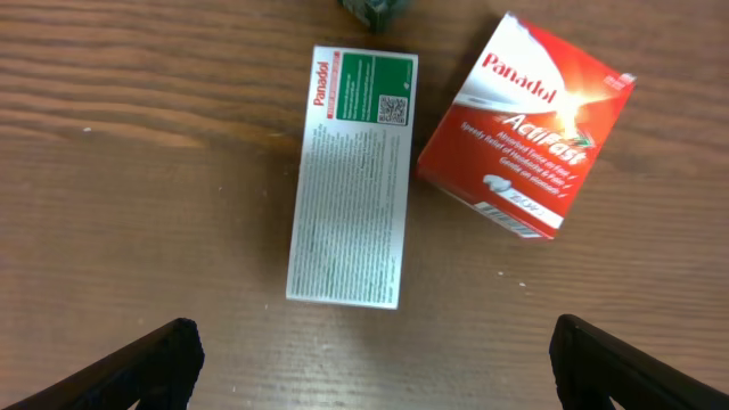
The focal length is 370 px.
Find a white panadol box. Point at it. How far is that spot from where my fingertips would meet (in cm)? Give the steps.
Where the fingertips would meet: pixel (363, 337), depth ≈ 9.5 cm
White panadol box: pixel (345, 257), depth ≈ 16.6 cm
Ahead = object depth - fingertip depth = 16.6 - 9.5 = 7.1 cm
Right of the fingertips ≈ -0.9 cm
Down from the fingertips ≈ -1.1 cm
Total distance = √(ahead² + right² + down²) = √(7.1² + (-0.9)² + (-1.1)²) = 7.2 cm
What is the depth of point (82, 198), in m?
0.192
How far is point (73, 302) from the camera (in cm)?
18.6
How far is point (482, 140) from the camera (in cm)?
16.8
